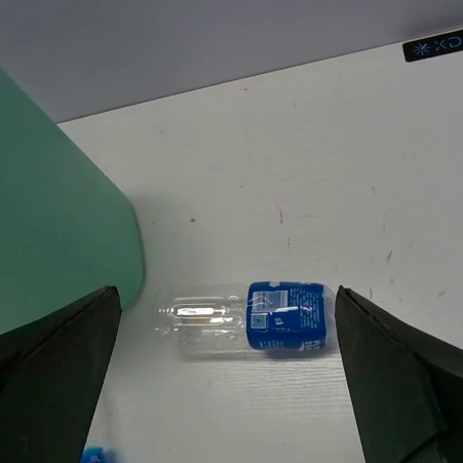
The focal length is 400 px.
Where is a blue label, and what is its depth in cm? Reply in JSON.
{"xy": [285, 313], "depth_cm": 35.5}
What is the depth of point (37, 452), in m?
0.091
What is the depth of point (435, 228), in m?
0.404
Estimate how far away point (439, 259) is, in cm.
39.1
